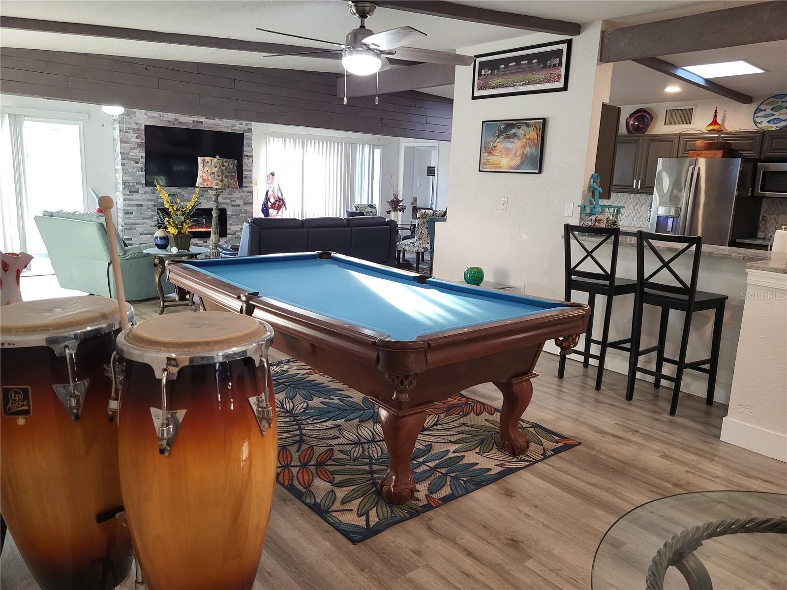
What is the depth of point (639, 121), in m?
7.83
